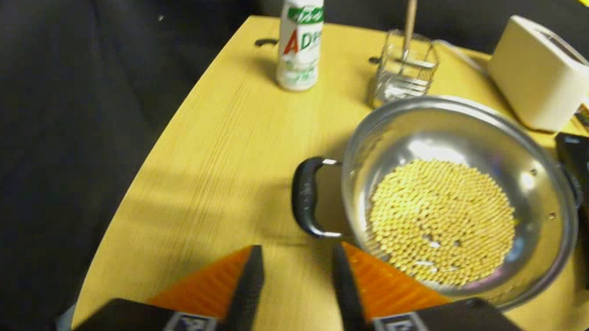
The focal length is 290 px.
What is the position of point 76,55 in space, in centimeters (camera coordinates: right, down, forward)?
(-47.7, -23.9, 43.3)

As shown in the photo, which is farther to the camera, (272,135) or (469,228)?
(272,135)

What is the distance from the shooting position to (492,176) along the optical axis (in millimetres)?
303

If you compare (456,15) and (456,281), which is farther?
(456,15)

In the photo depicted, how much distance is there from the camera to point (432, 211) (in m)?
0.280

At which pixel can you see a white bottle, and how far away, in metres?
(300, 29), 0.320 metres

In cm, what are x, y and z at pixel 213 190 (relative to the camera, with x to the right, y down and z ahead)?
(-8.3, 3.1, 28.7)

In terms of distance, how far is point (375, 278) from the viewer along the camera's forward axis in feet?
0.369

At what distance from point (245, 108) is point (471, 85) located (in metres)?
0.458

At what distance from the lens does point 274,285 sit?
0.230 metres

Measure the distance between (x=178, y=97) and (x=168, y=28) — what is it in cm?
22.2

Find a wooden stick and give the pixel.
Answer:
(410, 25)

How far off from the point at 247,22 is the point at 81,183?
602mm

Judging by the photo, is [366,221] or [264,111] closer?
[366,221]

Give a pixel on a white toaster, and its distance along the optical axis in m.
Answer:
[540, 70], 0.335 m

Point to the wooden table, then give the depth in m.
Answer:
(210, 168), 0.304 m

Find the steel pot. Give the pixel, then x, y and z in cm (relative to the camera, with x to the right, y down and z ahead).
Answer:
(531, 168), at (29.6, 2.0, 26.6)

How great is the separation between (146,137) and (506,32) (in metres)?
0.932

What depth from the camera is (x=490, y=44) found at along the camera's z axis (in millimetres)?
658

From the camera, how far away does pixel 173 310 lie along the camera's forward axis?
8.4 cm

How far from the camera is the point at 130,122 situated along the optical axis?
62.7 centimetres

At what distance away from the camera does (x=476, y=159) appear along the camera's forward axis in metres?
0.317
